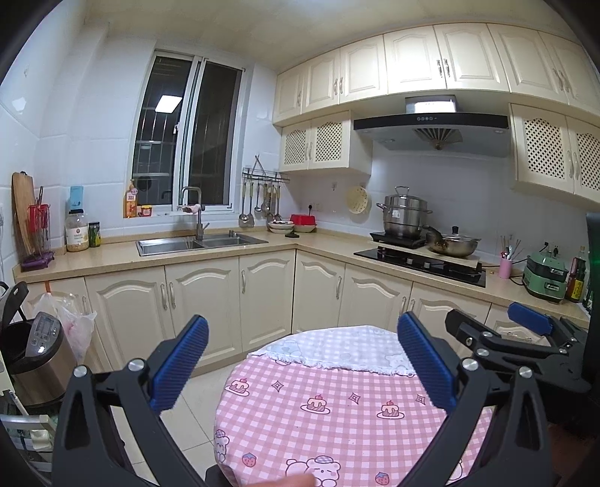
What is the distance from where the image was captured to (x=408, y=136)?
119.7cm

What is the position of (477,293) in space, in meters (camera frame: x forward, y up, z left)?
(0.768, -0.181, -0.749)

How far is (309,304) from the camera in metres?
1.518

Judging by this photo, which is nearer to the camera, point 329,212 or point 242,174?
point 242,174

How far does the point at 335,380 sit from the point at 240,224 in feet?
5.272

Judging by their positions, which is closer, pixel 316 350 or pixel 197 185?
pixel 316 350

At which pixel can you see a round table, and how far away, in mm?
[338, 420], 332 mm

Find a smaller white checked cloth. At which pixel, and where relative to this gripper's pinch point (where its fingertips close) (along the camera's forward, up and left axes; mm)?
(338, 347), offset (437, -219, -95)

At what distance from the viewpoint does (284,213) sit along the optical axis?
7.086 feet

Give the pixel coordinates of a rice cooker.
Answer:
(38, 360)

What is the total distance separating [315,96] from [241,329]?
173.1 centimetres

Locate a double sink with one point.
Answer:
(201, 241)

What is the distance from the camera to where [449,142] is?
109.0 centimetres

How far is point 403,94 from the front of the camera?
3.329ft

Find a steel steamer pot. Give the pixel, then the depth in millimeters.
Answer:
(403,215), 1220 millimeters

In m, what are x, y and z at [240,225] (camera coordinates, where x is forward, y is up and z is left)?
(1.857, 0.210, 0.508)

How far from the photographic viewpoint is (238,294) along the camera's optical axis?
4.257 feet

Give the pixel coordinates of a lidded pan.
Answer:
[452, 241]

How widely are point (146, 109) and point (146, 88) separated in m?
0.189

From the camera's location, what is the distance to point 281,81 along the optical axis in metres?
1.707

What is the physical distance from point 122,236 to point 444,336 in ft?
6.469

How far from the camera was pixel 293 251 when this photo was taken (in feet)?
5.058

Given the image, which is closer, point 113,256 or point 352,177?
point 113,256
